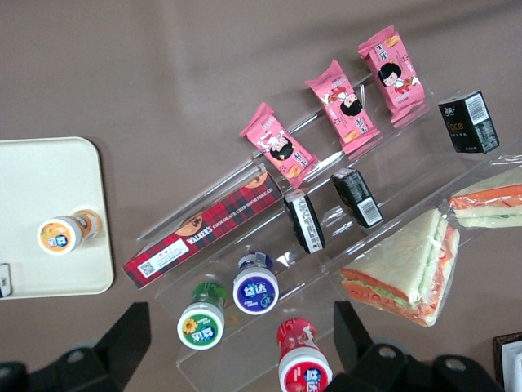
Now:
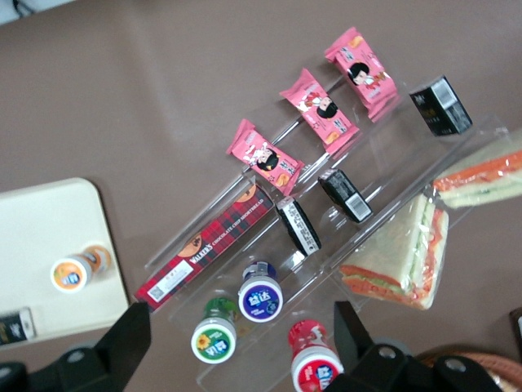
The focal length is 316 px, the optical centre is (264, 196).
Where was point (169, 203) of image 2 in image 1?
[171, 178]
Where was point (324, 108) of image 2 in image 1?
[348, 104]
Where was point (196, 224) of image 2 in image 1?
[197, 204]
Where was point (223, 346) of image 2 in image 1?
[210, 333]
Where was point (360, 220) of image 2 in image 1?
[370, 225]
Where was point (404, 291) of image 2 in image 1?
[410, 306]
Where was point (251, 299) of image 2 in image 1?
[246, 289]
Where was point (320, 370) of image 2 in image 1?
[309, 372]
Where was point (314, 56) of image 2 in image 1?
[346, 49]
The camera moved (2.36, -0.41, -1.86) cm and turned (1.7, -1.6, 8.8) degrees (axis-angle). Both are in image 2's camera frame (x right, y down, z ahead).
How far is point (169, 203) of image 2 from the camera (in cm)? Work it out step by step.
Match in image 1: (171, 178)
Lens distortion: small
Without the rotation = (171, 178) rotated by (-1.7, 1.6, -8.8) degrees = (180, 201)
Shift in x = 180 - 169 = 11 px
Pixels from centre = 180 - 264 = -84 px
Depth = (focal length * move right - pixels from centre * move ahead) / shift = (316 * 2.36 - (-84) * (-1.86)) / 11 = (745.76 - 156.24) / 11 = 589.52 / 11 = 53.6 cm
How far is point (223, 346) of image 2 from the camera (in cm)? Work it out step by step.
Match in image 1: (210, 333)
Lens distortion: small
Without the rotation = (210, 333) rotated by (-1.7, 1.6, -8.8) degrees = (241, 350)
Shift in x = 241 - 223 = 18 px
Pixels from centre = 241 - 264 = -23 px
Depth = (focal length * move right - pixels from centre * move ahead) / shift = (316 * 2.36 - (-23) * (-1.86)) / 18 = (745.76 - 42.78) / 18 = 702.98 / 18 = 39.1 cm
